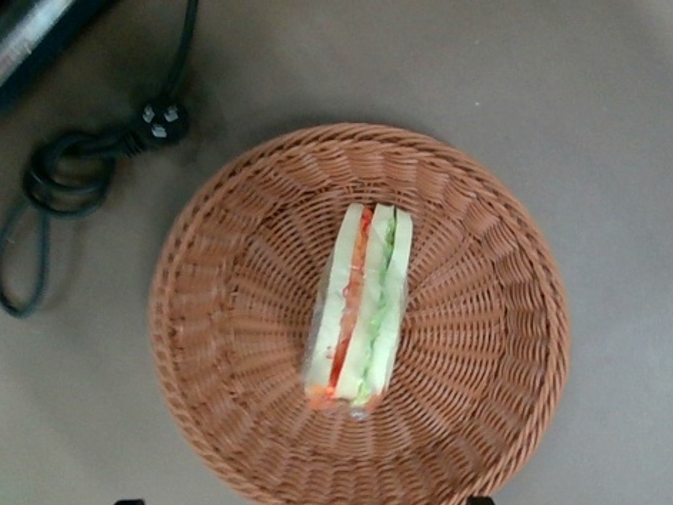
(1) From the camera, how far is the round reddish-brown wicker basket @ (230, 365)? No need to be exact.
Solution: around 445 millimetres
